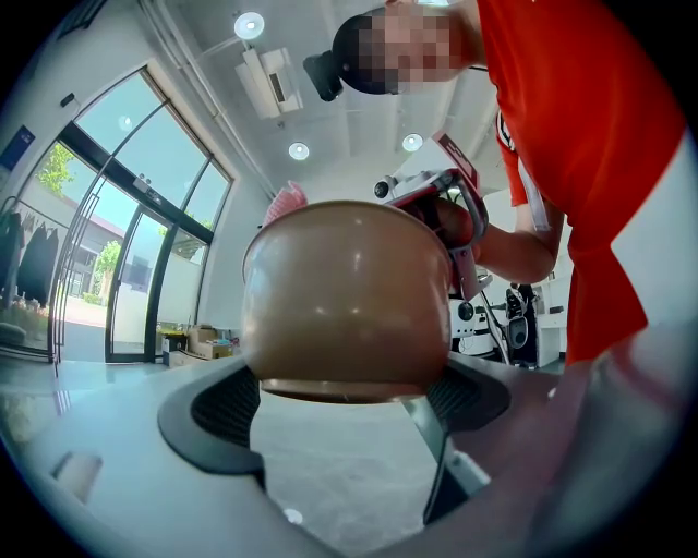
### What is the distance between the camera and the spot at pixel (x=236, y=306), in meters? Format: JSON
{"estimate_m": 3.65}

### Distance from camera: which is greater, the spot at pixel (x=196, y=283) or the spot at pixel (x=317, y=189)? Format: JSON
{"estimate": "spot at pixel (x=317, y=189)"}

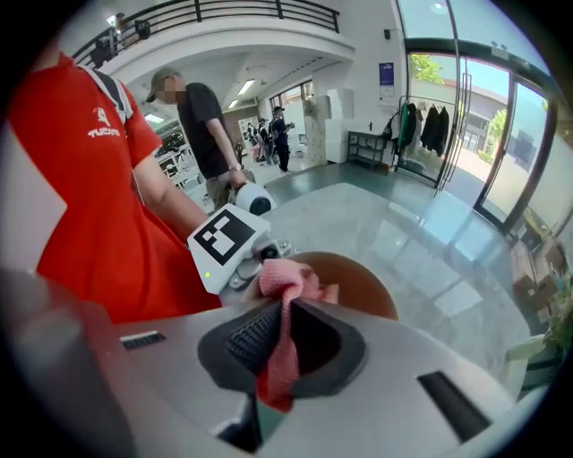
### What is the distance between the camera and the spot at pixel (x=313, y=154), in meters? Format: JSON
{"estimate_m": 3.49}

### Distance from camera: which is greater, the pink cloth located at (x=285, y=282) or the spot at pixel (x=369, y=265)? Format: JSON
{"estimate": "spot at pixel (x=369, y=265)"}

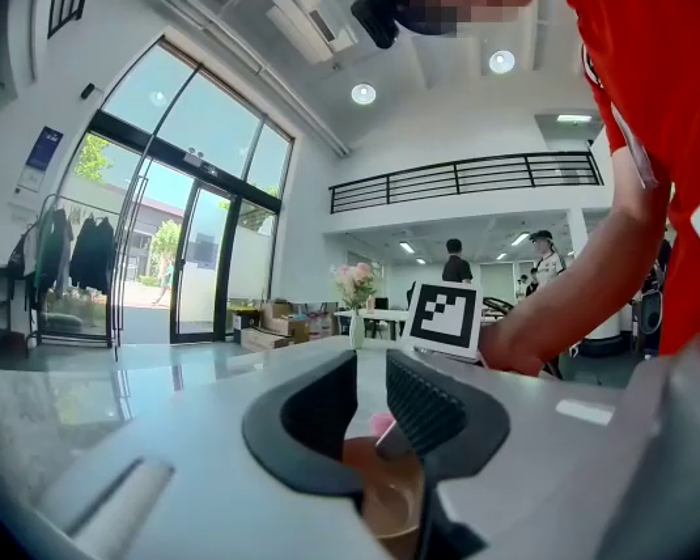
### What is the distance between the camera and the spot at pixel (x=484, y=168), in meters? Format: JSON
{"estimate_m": 3.08}

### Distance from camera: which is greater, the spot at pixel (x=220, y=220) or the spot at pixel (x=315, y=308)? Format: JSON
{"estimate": "spot at pixel (x=315, y=308)"}

